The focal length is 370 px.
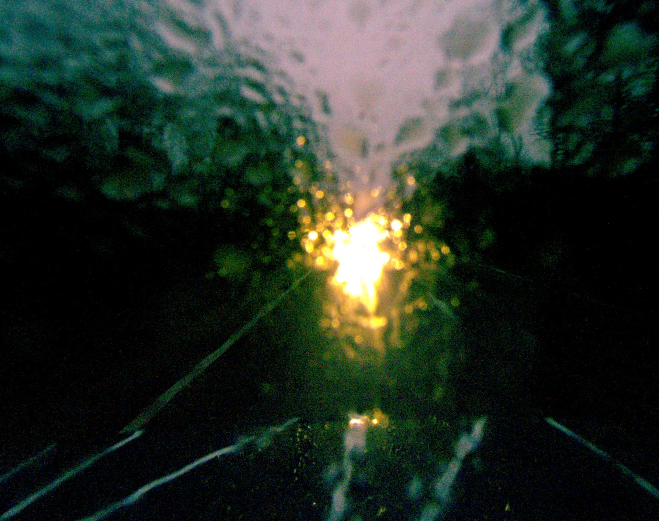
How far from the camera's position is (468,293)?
8760mm

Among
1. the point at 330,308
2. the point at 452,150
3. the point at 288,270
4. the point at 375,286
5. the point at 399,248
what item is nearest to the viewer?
the point at 330,308

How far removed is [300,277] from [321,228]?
60.9 meters

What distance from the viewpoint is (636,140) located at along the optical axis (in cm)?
1567

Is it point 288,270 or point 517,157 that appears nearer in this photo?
point 288,270

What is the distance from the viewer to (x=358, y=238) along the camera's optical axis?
30.0 m

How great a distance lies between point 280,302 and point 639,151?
59.6 ft

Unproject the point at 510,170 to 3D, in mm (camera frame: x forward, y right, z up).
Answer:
(38445, 19885, 9830)

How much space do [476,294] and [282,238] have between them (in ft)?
98.7

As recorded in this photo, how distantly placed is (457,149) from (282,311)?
4714 centimetres

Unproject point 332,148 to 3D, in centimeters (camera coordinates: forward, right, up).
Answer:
(5914, 40, 1828)

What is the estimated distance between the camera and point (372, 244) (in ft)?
104

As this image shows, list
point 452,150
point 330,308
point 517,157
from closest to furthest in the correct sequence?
point 330,308 → point 517,157 → point 452,150

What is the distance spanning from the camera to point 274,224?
3795 cm

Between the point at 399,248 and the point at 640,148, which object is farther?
the point at 399,248

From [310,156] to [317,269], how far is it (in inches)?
1471

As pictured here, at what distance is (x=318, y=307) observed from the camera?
26.2ft

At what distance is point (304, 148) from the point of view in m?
50.0

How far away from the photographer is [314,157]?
1935 inches

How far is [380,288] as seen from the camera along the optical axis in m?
9.81

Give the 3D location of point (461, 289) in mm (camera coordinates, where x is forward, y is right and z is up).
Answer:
(9447, 3437, -766)

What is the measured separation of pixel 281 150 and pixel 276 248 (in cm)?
1351

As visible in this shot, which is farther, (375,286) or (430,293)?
(375,286)
